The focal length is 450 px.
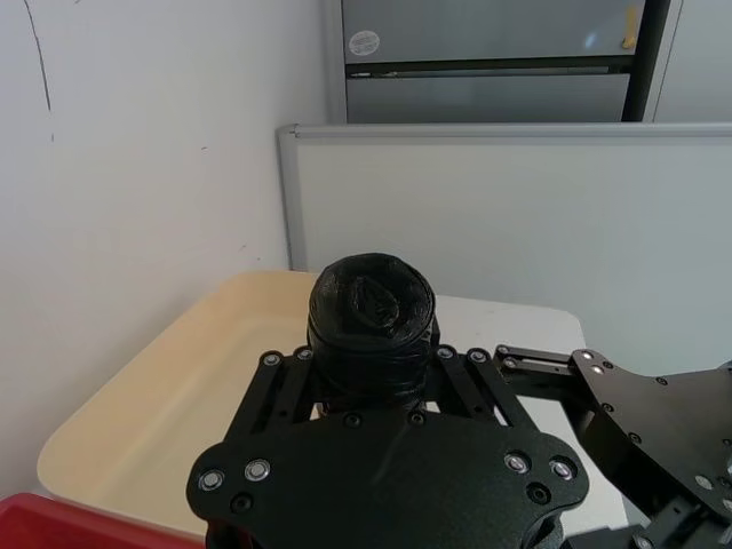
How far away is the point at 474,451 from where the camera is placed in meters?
0.123

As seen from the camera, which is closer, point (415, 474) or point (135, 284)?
point (415, 474)

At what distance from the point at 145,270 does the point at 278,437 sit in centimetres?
43.8

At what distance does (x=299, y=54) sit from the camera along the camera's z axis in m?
0.845

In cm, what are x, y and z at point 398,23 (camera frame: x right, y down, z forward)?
(7.8, -58.8, 103.9)

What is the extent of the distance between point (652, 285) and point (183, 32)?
0.807 metres

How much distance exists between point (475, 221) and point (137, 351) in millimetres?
560

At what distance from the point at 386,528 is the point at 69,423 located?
0.382 m

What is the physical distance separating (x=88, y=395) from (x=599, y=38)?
1125 millimetres

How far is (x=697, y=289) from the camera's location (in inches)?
29.96

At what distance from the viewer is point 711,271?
0.745m

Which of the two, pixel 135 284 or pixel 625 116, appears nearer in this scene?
pixel 135 284

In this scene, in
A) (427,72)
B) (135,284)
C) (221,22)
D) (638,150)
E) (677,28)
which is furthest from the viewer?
(427,72)

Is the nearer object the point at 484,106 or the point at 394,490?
the point at 394,490

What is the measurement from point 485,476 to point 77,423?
1.294 feet

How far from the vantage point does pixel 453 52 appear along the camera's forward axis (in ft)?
3.406

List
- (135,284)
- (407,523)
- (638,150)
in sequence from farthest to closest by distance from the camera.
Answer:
1. (638,150)
2. (135,284)
3. (407,523)

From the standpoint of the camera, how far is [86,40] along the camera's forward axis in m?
0.391

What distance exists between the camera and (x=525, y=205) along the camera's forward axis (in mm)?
761

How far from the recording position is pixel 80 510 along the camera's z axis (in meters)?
0.294

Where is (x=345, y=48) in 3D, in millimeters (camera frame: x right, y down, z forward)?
(-45, -550, 1081)

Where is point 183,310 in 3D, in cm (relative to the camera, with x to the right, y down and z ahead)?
(-23.3, 4.4, 57.7)

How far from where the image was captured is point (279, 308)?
2.065 ft
